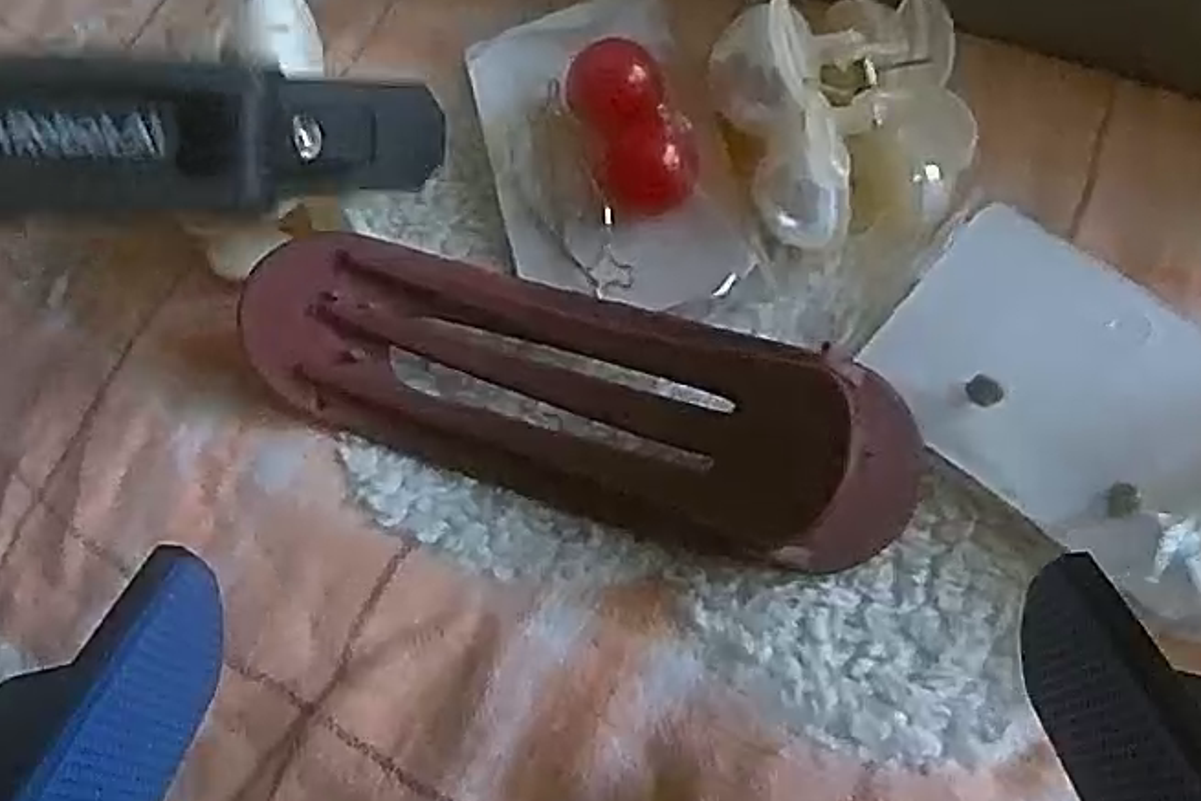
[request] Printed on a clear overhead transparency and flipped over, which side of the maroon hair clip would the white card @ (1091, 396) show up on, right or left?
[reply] left
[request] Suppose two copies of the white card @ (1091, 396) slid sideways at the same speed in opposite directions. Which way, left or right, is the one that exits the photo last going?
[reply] left
